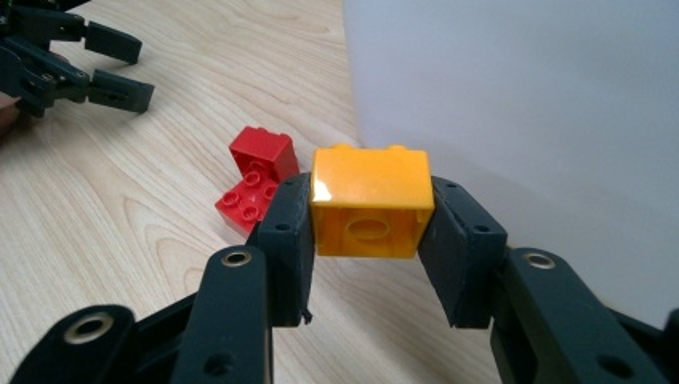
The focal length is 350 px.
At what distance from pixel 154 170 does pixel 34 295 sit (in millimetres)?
94

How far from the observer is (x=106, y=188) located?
0.231 meters

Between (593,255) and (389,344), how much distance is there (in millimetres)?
90

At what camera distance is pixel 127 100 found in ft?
0.839

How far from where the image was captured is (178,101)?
0.917ft

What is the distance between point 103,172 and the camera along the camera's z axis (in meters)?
0.240

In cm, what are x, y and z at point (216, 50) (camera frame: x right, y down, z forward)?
(-11.2, -13.1, 32.0)

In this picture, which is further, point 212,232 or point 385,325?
point 212,232

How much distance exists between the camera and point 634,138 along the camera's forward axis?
9.3cm

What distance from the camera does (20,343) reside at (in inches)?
6.81

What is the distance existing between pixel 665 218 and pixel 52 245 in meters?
0.289

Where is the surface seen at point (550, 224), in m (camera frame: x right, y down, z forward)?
(0.084, 0.013, 0.137)

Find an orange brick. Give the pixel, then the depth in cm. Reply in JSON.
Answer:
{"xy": [369, 199], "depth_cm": 8.6}

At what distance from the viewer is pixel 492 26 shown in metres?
0.100

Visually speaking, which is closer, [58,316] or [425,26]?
[425,26]

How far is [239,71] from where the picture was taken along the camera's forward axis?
29.6 centimetres

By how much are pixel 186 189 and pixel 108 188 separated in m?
0.057

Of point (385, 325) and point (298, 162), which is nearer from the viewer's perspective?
point (385, 325)
